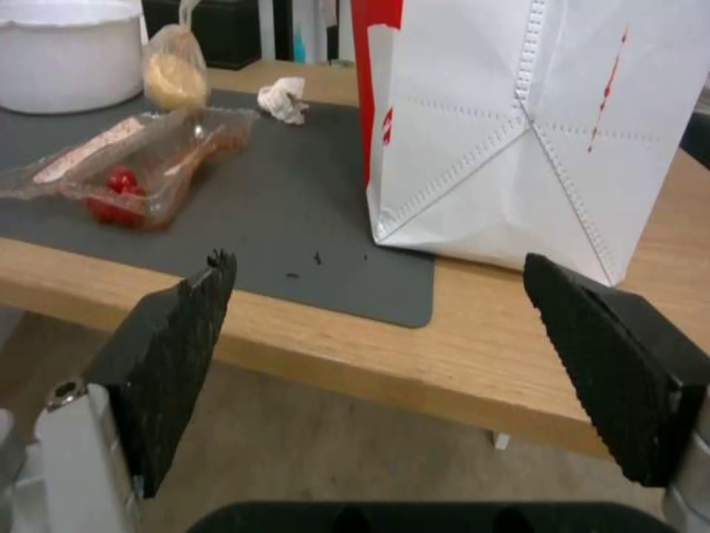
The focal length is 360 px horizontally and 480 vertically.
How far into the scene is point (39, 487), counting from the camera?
Approximately 6 centimeters
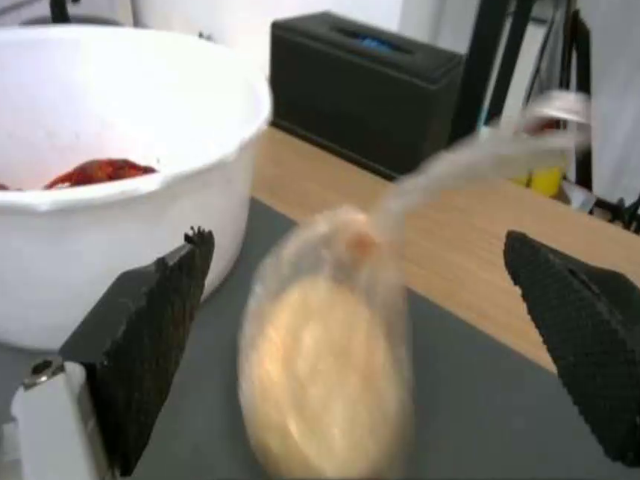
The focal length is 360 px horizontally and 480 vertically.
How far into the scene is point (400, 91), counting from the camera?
Approximately 37 centimeters
